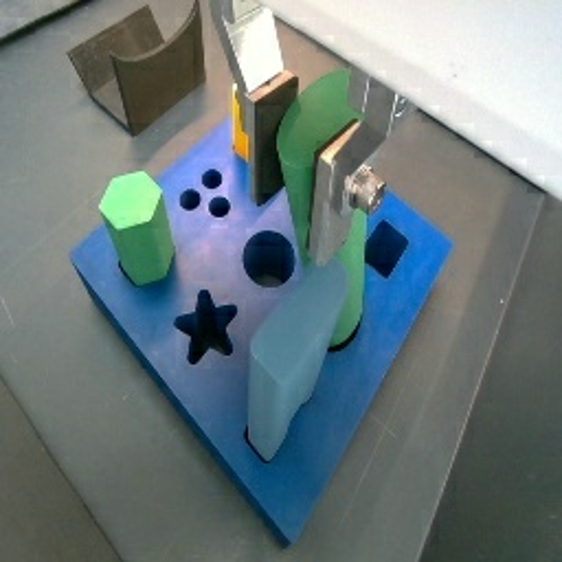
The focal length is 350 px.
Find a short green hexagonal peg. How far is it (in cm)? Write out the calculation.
Pixel: (137, 229)
Edges: (110, 235), (167, 221)
Size in pixels = √((167 - 110)² + (235 - 221)²) = 59 px
Real size ≈ 3.8 cm
Depth = focal length × real size / size in pixels = 350 × 3.8 / 59 = 22.5 cm
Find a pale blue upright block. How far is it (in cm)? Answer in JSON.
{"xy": [288, 374], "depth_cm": 15.0}
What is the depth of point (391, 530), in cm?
24.8
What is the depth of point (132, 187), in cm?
23.5
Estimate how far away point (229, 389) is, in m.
0.23
